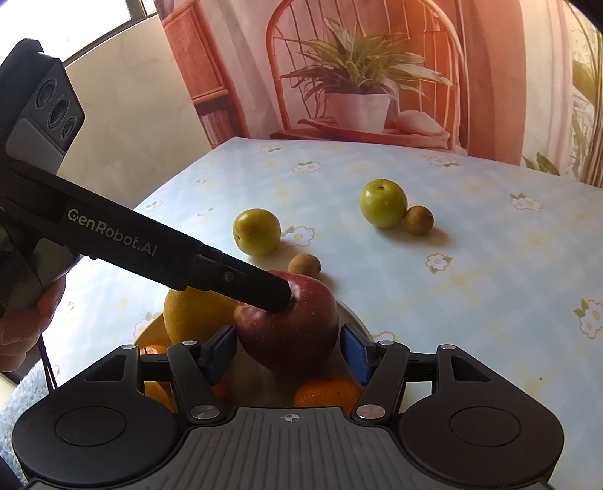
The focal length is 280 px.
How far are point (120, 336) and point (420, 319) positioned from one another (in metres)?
0.285

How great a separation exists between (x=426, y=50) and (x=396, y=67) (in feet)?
0.223

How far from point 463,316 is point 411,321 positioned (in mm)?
42

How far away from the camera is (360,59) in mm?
404

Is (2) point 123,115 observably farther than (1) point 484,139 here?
Yes

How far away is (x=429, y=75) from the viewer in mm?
355

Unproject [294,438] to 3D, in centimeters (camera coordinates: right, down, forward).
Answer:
(0.1, 3.5, 4.8)

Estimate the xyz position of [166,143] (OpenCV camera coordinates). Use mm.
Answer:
(-468, -461, 933)

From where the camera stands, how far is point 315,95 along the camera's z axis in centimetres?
52.1

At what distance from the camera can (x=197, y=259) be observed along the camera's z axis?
101 mm

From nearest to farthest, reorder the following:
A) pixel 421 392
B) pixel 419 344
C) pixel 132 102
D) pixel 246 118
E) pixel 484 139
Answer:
1. pixel 421 392
2. pixel 419 344
3. pixel 484 139
4. pixel 246 118
5. pixel 132 102

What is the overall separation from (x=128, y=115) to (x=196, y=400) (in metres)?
1.099

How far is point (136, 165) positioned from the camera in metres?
0.930

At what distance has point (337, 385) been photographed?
136 mm

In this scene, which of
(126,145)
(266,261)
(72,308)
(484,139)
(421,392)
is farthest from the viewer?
(126,145)

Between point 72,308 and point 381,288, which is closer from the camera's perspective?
point 381,288

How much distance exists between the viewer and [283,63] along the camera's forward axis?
1.619 feet

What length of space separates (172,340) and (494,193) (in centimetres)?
36.3

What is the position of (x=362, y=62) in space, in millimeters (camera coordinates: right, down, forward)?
(134, -368, 404)

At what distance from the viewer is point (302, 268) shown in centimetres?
22.8

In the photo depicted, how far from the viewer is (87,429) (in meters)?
0.041

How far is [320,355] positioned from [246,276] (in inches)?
2.05
